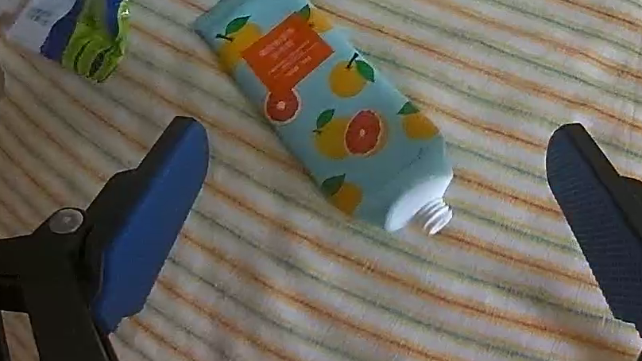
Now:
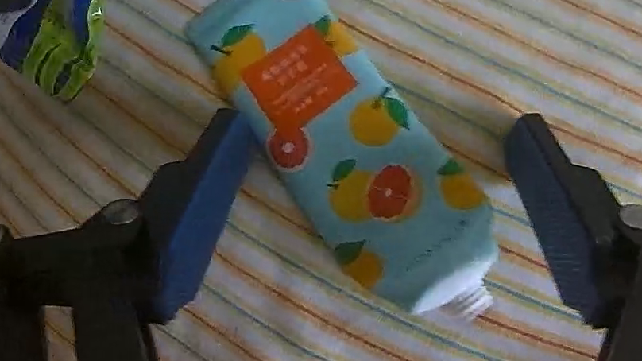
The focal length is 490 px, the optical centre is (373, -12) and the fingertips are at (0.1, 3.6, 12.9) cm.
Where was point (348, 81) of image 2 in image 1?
[326, 51]
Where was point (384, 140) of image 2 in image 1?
[356, 92]
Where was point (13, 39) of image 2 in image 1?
[52, 37]
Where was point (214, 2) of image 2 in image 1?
[220, 1]
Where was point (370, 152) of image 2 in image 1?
[345, 102]
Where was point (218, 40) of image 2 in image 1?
[222, 30]
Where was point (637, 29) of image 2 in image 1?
out of view
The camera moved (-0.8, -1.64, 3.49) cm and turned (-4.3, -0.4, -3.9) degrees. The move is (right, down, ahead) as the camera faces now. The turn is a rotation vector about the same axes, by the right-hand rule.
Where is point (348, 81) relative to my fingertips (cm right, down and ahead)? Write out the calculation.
In image 1: (326, 51)
Lens distortion: small
With the camera's turn undone = (326, 51) rotated by (4.3, 0.4, 3.9) degrees = (327, 11)
Parallax in y = 11 - 81 = -70 px
Pixels from centre = 11 - (-12) = 23 px
Depth = (focal length · move down - pixels from centre · move ahead) / parallax = (490 · (-1.64) - 23 · 3.49) / (-70) = (-803.6 - 80.27) / (-70) = -883.87 / (-70) = 12.6 cm
Right of the camera = (x - centre x) · depth / focal length = (348 - 373) · 12.6 / 490 = -0.6 cm
Down from the camera = (y - centre y) · depth / focal length = (81 - (-12)) · 12.6 / 490 = 2.4 cm
Offset = (right, down, depth) - fingertips = (-0.6, 2.4, 12.6) - (0.1, 3.6, 12.9) = (-0.7, -1.2, -0.3) cm
Between the fingers? maybe
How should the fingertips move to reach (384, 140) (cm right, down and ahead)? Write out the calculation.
In image 1: (356, 92)
Lens distortion: small
With the camera's turn undone = (356, 92) rotated by (4.3, 0.4, 3.9) degrees = (354, 53)
Parallax in y = 53 - 140 = -87 px
Pixels from centre = 53 - (-12) = 65 px
Depth = (focal length · move down - pixels from centre · move ahead) / parallax = (490 · (-1.64) - 65 · 3.49) / (-87) = (-803.6 - 226.85) / (-87) = -1030.45 / (-87) = 11.8 cm
Right of the camera = (x - centre x) · depth / focal length = (384 - 373) · 11.8 / 490 = 0.3 cm
Down from the camera = (y - centre y) · depth / focal length = (140 - (-12)) · 11.8 / 490 = 3.7 cm
Offset = (right, down, depth) - fingertips = (0.3, 3.7, 11.8) - (0.1, 3.6, 12.9) = (0.2, 0.1, -1.1) cm
Between the fingers? yes
